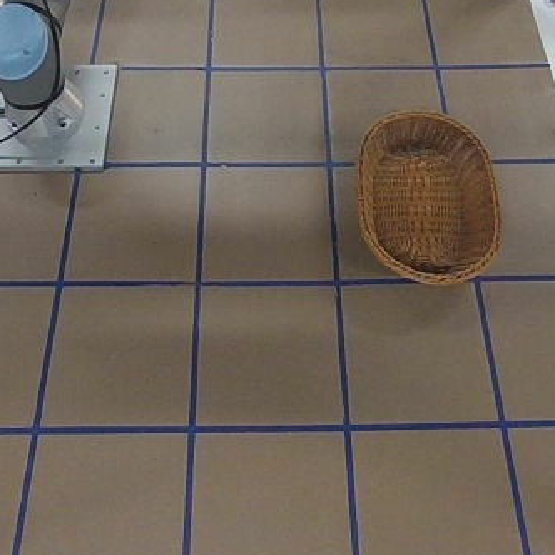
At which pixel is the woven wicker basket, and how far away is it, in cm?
(428, 181), 114.1 cm
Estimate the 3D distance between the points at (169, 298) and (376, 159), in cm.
45.9
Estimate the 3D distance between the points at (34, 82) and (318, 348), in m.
0.666
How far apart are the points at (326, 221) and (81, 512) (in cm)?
60.6
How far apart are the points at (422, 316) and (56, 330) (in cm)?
61.4
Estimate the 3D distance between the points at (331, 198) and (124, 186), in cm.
39.1
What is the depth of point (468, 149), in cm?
113.0
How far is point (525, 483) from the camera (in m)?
0.904
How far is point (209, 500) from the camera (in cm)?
89.8
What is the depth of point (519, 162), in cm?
118.0
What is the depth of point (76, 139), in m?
1.198
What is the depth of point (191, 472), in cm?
91.7
